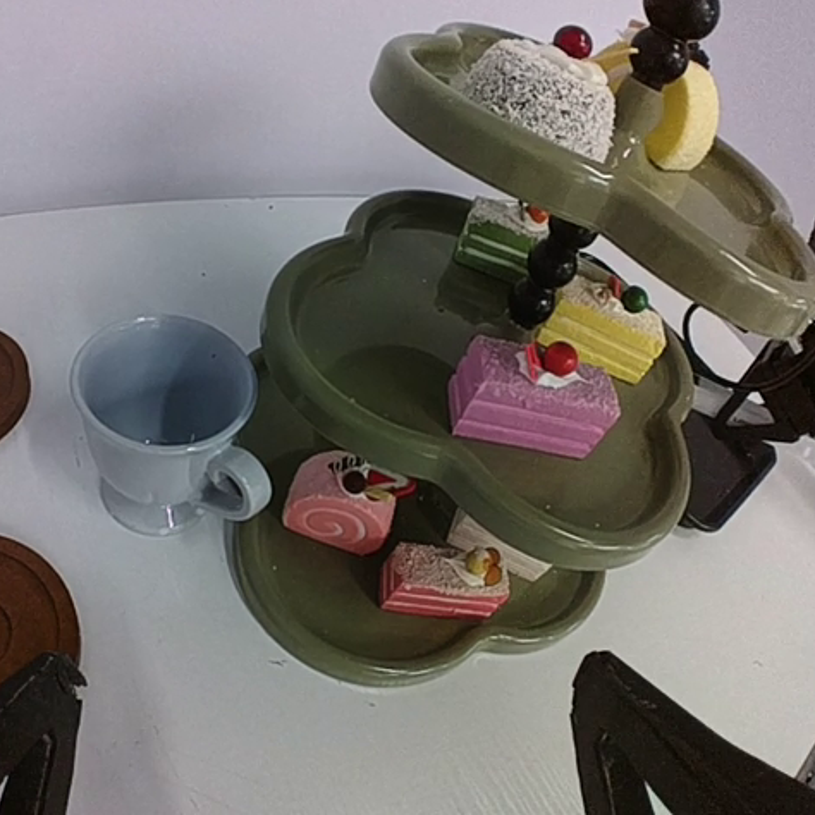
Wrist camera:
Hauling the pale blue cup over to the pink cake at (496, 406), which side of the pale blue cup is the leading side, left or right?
Right.
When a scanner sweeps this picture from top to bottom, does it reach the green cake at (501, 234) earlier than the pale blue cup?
Yes.
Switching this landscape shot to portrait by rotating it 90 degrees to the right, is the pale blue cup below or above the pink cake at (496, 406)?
Above.
